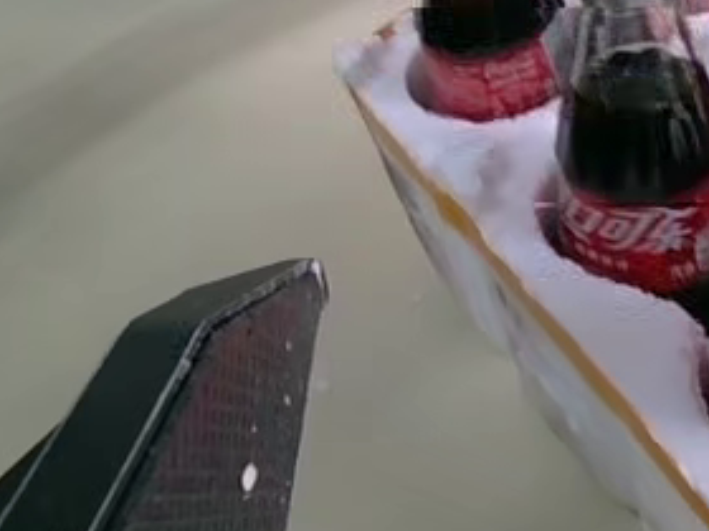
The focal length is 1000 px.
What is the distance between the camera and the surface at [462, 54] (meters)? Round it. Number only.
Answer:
0.32
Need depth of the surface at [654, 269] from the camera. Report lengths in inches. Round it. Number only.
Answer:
10
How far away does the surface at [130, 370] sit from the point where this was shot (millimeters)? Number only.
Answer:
74
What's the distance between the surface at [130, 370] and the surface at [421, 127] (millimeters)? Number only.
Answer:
258
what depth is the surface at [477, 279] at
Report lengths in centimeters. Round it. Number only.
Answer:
32
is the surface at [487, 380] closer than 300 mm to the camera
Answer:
no
